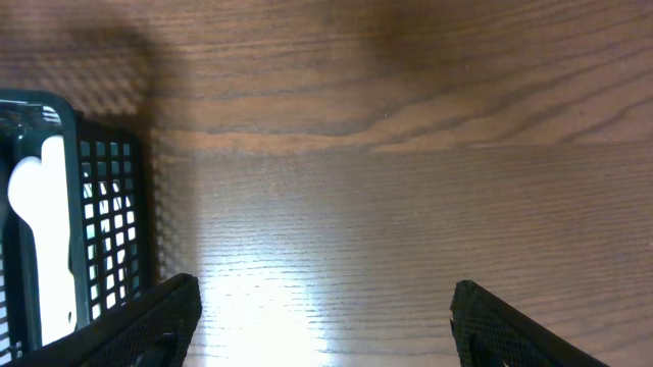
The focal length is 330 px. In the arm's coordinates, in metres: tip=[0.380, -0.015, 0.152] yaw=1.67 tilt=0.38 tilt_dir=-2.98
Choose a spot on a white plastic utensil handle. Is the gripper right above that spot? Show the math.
White plastic utensil handle: pixel (37, 190)
Spot straight below the gripper: (329, 217)
Offset right in the image ≈ -0.223 m
Offset up in the image ≈ 0.020 m
Image right, in the arm's axes = (cos(yaw), sin(yaw)) = (cos(1.67), sin(1.67)) = (-0.099, 0.995)
Image up, in the arm's axes = (-sin(yaw), cos(yaw)) = (-0.995, -0.099)
Move = offset right * image right + offset up * image up = -0.223 * (-0.099, 0.995) + 0.020 * (-0.995, -0.099) = (0.002, -0.224) m
Goal = tip + move = (0.380, -0.015) + (0.002, -0.224) = (0.382, -0.239) m
Distance to move = sqrt(0.002^2 + (-0.224)^2) = 0.224 m
Lined up (within 0.02 m)? 0.224 >= 0.02, so no
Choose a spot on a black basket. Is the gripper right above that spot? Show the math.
Black basket: pixel (109, 251)
Spot straight below the gripper: (329, 217)
Offset right in the image ≈ -0.139 m
Offset up in the image ≈ -0.015 m
Image right, in the arm's axes = (cos(yaw), sin(yaw)) = (cos(1.67), sin(1.67)) = (-0.099, 0.995)
Image up, in the arm's axes = (-sin(yaw), cos(yaw)) = (-0.995, -0.099)
Move = offset right * image right + offset up * image up = -0.139 * (-0.099, 0.995) + (-0.015) * (-0.995, -0.099) = (0.029, -0.137) m
Goal = tip + move = (0.380, -0.015) + (0.029, -0.137) = (0.409, -0.152) m
Distance to move = sqrt(0.029^2 + (-0.137)^2) = 0.140 m
Lined up (within 0.02 m)? 0.140 >= 0.02, so no
